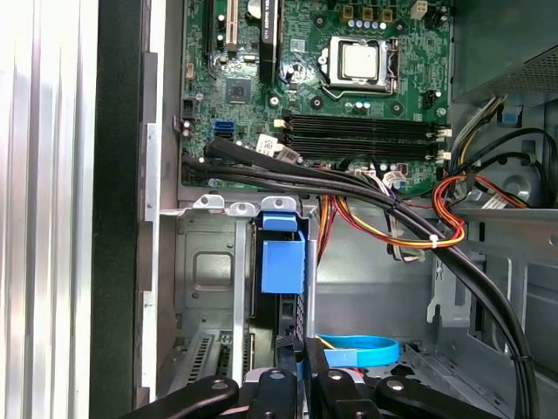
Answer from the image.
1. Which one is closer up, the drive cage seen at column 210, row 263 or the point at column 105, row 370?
the point at column 105, row 370
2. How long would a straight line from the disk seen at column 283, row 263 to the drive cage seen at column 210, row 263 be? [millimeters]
165 millimeters
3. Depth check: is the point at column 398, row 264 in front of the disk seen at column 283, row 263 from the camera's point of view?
no
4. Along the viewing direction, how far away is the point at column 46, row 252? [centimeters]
31.2 centimeters
